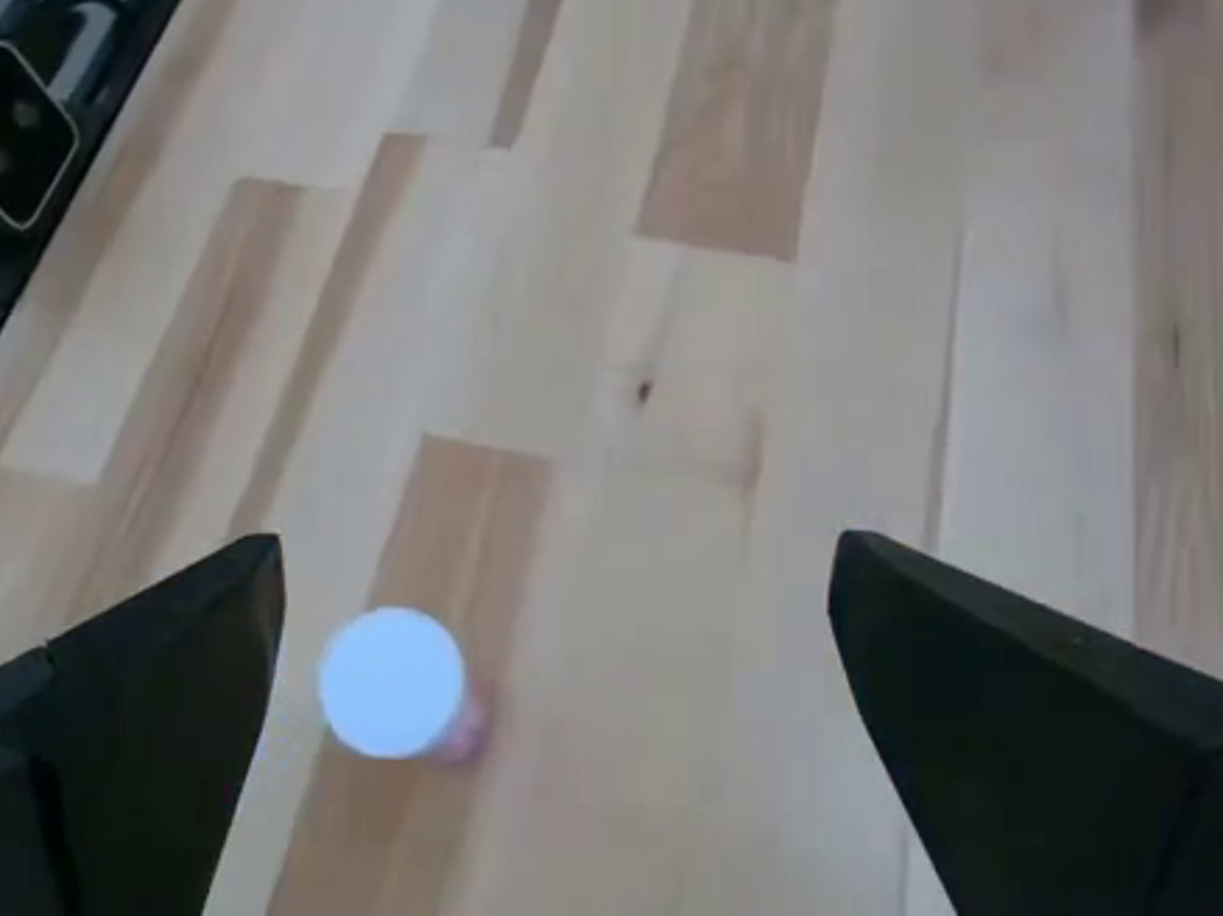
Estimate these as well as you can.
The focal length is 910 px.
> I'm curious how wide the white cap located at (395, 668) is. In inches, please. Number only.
1.1
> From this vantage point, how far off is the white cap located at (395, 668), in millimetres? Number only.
165
